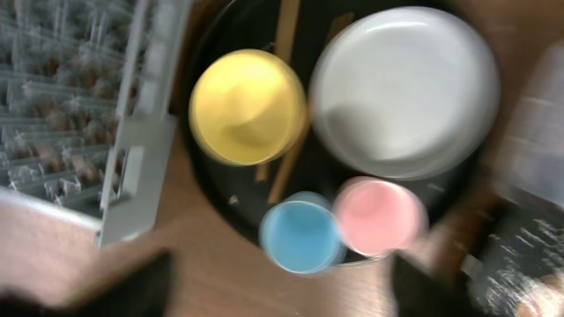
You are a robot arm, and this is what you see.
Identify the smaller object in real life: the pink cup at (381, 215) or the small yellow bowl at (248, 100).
the pink cup

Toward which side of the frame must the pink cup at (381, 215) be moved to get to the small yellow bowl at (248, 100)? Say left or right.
left

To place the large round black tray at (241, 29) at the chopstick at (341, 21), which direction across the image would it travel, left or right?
right

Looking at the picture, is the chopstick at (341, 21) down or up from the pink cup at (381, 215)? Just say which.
up

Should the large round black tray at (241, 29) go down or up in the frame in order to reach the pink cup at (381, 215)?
down

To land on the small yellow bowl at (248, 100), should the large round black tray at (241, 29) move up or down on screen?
down

